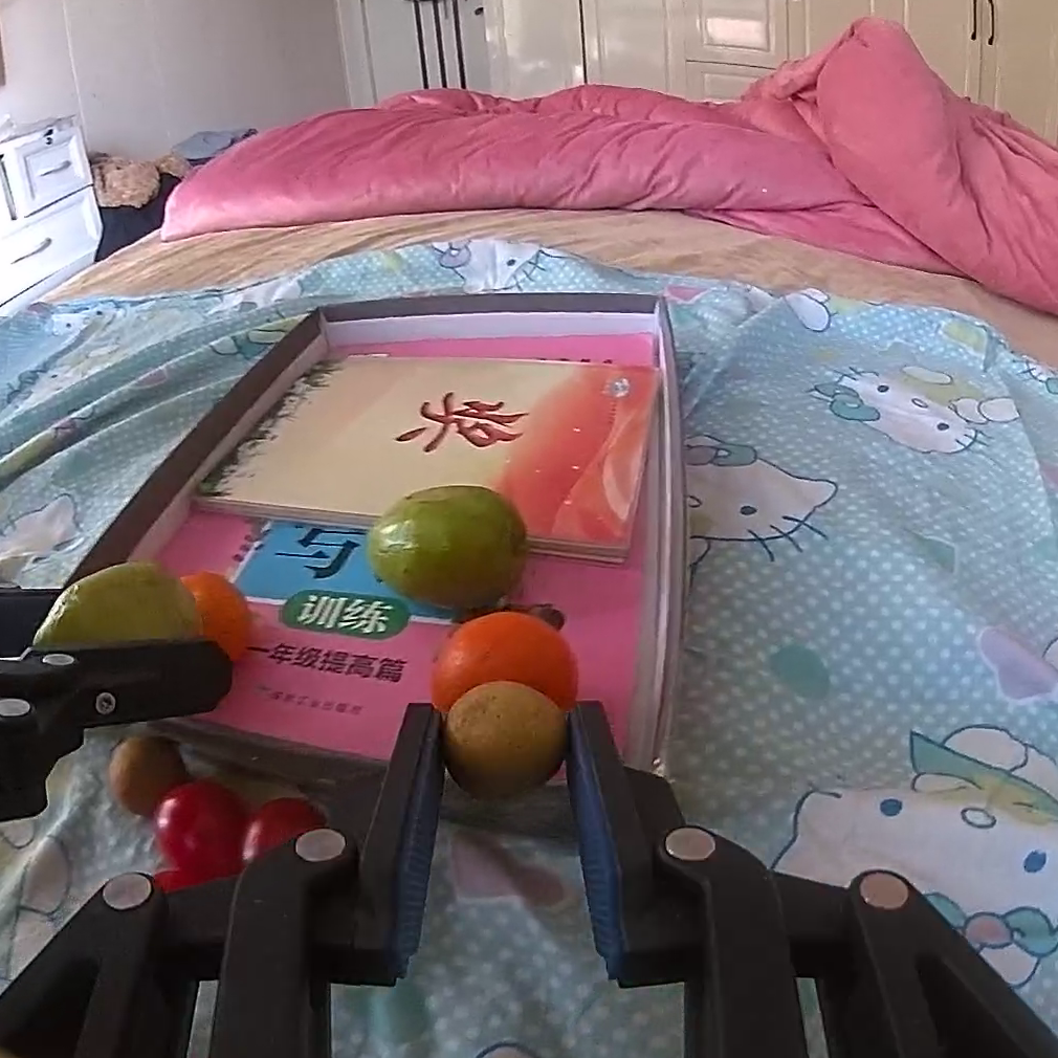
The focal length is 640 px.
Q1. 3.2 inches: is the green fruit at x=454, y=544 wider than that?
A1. no

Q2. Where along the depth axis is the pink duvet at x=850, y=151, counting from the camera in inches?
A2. around 19.4 inches

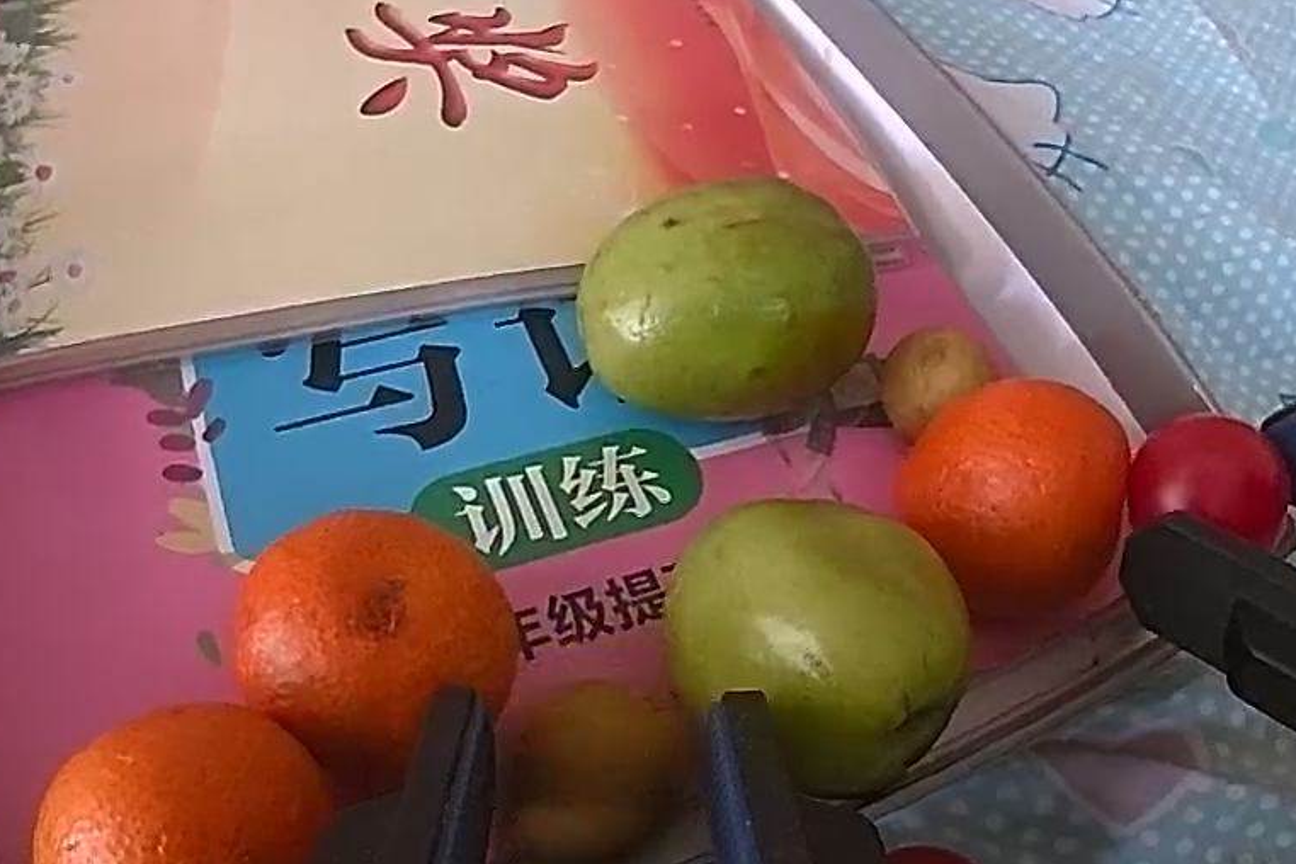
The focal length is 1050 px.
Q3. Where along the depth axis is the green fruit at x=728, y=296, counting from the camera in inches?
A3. around 6.6 inches

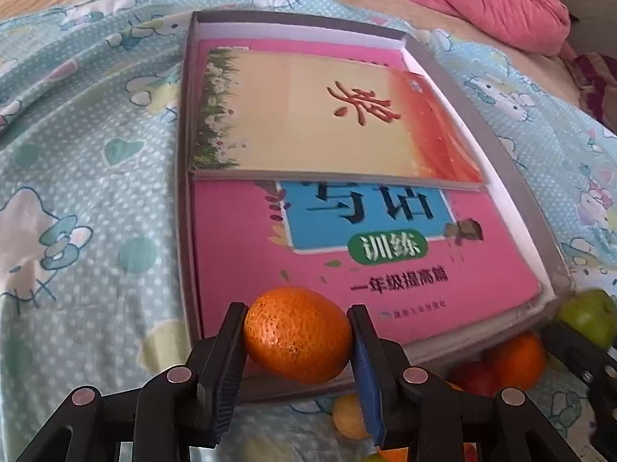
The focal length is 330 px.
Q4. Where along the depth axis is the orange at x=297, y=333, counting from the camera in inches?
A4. around 3.6 inches

